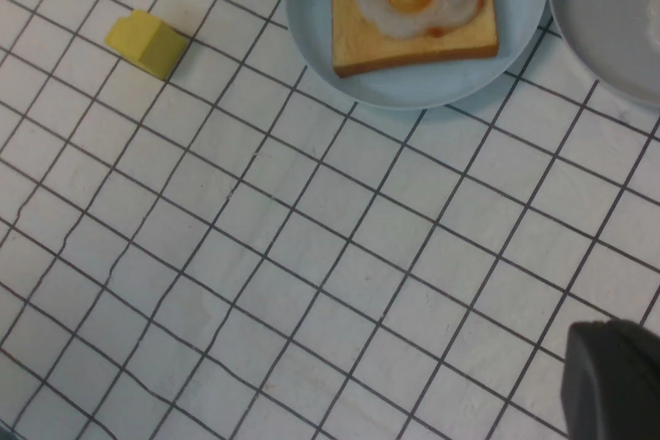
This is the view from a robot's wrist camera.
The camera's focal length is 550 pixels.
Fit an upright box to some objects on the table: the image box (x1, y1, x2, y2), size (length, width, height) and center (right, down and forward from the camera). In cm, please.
- yellow block: [105, 10, 186, 79]; [4.0, 3.8, 3.6]; [-13.7, -13.3, 44.7] cm

